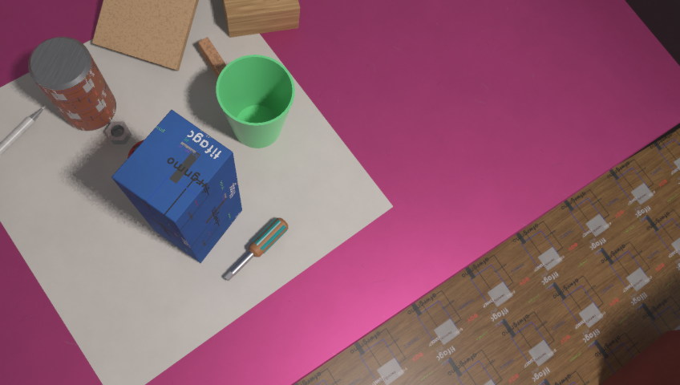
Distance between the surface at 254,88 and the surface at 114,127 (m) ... 0.184
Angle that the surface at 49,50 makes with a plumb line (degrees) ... 90
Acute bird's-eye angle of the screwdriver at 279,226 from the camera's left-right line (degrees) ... 47
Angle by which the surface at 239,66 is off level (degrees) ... 82
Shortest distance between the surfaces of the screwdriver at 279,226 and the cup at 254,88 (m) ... 0.097
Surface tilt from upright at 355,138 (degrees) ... 90
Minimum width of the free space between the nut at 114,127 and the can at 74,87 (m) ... 0.006
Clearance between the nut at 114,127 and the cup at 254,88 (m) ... 0.126
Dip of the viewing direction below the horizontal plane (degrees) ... 72
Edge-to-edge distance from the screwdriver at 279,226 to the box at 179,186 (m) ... 0.034
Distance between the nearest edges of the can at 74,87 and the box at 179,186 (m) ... 0.134
